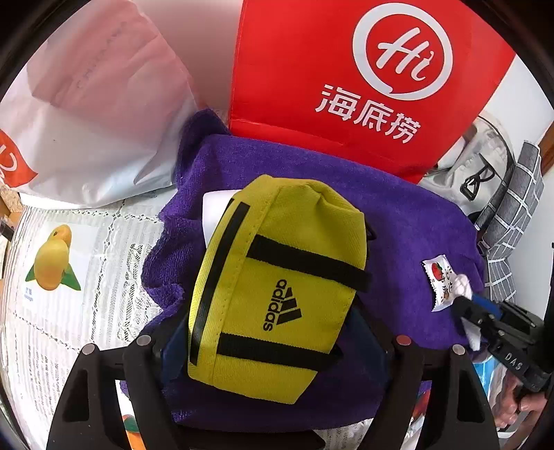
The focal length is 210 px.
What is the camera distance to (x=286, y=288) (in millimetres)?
94

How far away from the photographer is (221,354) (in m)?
0.082

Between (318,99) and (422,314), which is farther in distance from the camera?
(422,314)

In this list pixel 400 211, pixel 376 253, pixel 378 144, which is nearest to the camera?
pixel 378 144

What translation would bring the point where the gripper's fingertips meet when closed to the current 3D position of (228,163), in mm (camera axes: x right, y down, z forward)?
(-37, -98, 35)

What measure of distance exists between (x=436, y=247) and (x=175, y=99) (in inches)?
12.15

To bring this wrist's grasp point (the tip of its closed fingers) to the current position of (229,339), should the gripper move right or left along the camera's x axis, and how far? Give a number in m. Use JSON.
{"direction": "left", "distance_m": 0.019}

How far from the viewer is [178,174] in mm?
156

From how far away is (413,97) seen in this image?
0.113m

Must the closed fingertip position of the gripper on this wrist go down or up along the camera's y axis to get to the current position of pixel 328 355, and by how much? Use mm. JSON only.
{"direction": "down", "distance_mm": 21}

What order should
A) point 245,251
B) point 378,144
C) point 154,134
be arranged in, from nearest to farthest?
point 245,251 < point 154,134 < point 378,144

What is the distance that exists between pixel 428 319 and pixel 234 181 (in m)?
0.235

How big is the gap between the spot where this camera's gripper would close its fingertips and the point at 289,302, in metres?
0.039

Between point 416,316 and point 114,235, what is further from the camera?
point 416,316

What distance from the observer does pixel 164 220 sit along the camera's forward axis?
10.8 cm

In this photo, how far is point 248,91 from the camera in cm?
13.0

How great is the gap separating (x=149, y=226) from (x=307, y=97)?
160 mm

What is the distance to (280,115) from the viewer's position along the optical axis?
15.0 centimetres

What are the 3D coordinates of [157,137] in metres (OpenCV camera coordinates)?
(-0.085, -0.076, 0.126)

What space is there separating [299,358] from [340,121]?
16.9 cm

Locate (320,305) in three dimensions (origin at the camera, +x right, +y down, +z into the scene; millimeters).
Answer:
(22, 31, 96)

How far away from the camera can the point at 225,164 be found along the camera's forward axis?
16.5cm

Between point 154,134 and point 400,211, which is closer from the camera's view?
point 154,134

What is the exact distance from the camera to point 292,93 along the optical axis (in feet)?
0.427

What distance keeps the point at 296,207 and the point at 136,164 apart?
12.1 centimetres

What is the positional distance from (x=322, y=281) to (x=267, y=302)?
28 mm

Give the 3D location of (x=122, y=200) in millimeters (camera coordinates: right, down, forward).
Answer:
(-137, -36, 156)
